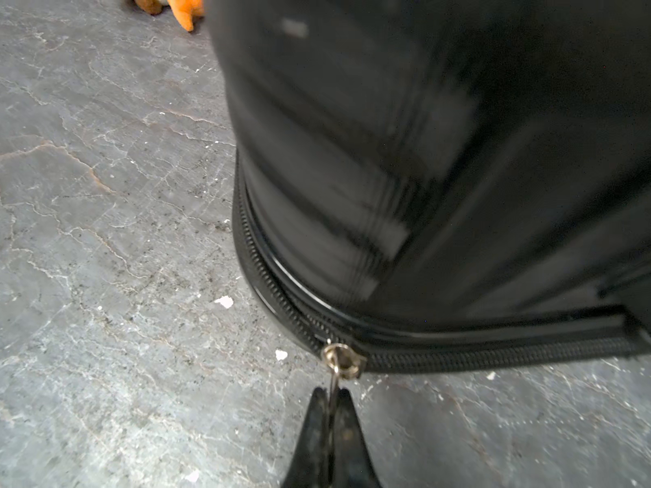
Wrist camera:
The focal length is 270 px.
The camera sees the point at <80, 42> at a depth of 0.300 m.
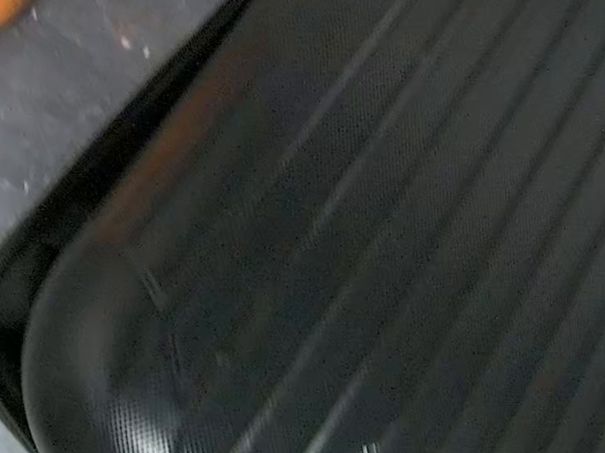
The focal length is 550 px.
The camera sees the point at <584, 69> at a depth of 0.258 m.
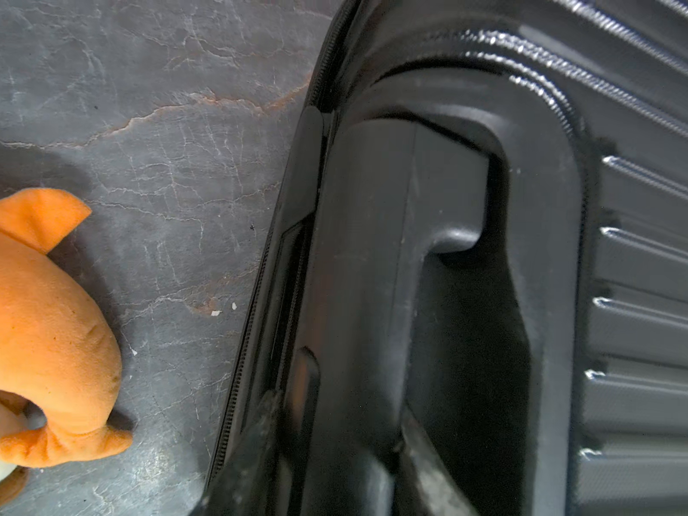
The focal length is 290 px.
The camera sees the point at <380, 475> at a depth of 0.074 m.
